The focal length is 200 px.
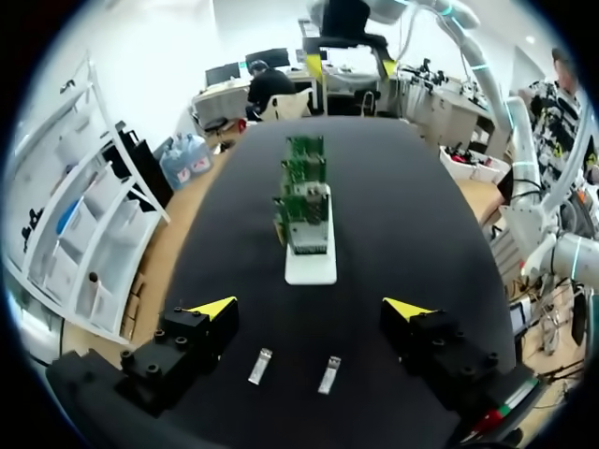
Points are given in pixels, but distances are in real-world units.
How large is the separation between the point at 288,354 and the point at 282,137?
0.635 meters

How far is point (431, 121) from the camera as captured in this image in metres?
1.623

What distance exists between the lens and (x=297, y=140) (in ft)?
1.010

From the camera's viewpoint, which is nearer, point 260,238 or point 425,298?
point 425,298

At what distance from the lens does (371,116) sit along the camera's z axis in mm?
2116

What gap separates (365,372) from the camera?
20.9cm

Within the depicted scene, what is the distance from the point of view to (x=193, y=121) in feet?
7.189

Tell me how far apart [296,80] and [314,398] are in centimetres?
255.4

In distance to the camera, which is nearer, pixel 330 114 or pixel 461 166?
pixel 461 166

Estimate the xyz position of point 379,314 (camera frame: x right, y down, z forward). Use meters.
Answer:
(0.106, 0.129, 0.261)

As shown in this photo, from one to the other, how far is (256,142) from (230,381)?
0.663 meters

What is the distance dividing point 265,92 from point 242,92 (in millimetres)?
1478

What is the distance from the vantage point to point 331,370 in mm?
212

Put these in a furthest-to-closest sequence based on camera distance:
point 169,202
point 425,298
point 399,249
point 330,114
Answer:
point 330,114, point 169,202, point 399,249, point 425,298

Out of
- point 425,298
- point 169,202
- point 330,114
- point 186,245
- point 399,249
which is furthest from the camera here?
point 330,114

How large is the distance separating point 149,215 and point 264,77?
1.666 meters

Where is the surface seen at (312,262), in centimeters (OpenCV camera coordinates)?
(0.6, 5.5, 32.1)

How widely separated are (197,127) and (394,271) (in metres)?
3.080

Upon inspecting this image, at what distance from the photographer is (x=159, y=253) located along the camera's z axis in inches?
48.71

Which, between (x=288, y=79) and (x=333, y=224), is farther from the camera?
(x=288, y=79)

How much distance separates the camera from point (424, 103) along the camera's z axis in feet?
5.936

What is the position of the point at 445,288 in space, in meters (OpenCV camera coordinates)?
(0.238, 0.104, 0.269)

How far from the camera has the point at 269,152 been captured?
567 mm
